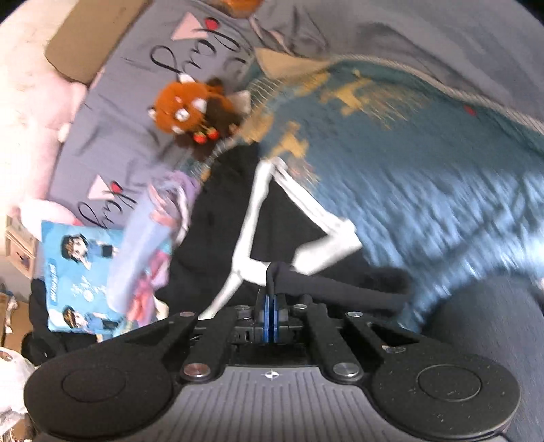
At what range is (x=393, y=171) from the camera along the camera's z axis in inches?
10.13

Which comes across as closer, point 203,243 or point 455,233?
point 455,233

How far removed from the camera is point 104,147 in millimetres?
639

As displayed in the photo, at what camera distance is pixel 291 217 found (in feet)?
1.088

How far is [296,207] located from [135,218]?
1.415ft

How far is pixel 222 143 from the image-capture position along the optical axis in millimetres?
601

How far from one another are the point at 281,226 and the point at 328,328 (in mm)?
264

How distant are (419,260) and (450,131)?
0.160m

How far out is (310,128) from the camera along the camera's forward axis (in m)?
0.385

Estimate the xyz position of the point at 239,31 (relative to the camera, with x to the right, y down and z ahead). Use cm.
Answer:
(-9.5, -58.7, 54.1)

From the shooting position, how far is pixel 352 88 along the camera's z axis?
35.5cm

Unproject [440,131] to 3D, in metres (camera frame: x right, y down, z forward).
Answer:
(0.196, -0.123, 0.229)

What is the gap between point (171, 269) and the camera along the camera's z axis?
472 mm

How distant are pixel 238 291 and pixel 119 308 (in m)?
0.406

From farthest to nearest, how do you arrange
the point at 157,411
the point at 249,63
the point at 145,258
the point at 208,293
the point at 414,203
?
the point at 249,63 → the point at 145,258 → the point at 208,293 → the point at 414,203 → the point at 157,411

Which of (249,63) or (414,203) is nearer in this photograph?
(414,203)

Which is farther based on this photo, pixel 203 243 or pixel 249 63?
pixel 249 63

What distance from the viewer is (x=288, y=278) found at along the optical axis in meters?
0.143

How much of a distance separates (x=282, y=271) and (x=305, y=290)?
18 millimetres

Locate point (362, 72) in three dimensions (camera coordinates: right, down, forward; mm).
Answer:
(162, -298, 369)

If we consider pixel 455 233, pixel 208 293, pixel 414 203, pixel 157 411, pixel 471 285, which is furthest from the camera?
pixel 208 293

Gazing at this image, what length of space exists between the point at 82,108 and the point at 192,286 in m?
0.685

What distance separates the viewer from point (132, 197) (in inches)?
29.44
